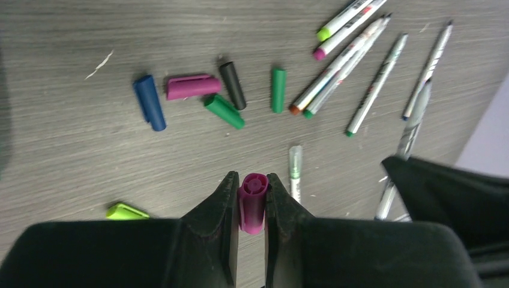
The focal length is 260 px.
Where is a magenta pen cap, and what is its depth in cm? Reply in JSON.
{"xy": [252, 207], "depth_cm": 11.8}
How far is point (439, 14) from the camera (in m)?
0.305
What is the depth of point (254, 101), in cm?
23.7
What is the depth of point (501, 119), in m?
0.525
